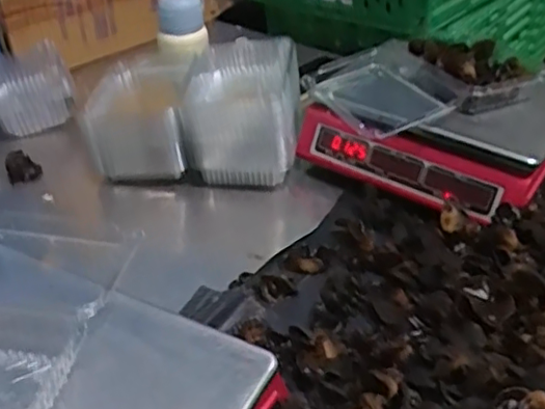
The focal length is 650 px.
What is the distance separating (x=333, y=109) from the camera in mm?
862

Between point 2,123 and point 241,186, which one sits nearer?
point 241,186

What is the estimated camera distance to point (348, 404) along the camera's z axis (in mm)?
545

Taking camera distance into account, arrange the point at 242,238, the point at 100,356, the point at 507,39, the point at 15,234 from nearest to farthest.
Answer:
the point at 100,356, the point at 15,234, the point at 242,238, the point at 507,39

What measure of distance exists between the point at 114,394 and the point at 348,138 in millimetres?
475

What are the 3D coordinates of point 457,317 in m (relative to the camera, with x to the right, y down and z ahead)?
(0.167, 0.102, 0.593)

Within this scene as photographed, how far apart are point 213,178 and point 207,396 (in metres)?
0.427

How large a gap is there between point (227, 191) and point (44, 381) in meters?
0.432

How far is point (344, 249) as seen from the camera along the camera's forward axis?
76.1cm

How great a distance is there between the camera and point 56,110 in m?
0.984

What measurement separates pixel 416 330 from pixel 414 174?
24.1 centimetres

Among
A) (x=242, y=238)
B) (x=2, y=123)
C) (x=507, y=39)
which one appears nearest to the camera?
(x=242, y=238)

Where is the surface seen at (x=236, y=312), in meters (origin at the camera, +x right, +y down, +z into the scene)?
(-0.038, 0.113, 0.672)

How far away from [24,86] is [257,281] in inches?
23.49

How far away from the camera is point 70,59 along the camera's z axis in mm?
1167

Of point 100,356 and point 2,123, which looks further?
point 2,123

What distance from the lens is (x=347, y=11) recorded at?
114.4 cm

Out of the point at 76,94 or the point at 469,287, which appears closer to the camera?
the point at 469,287

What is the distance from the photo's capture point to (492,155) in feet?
2.516

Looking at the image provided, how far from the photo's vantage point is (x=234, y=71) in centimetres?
90.4

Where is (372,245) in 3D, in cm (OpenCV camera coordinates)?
(11.1, 4.6, 72.8)

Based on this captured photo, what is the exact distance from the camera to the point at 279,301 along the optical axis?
685 millimetres

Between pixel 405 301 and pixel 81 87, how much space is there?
0.645 metres
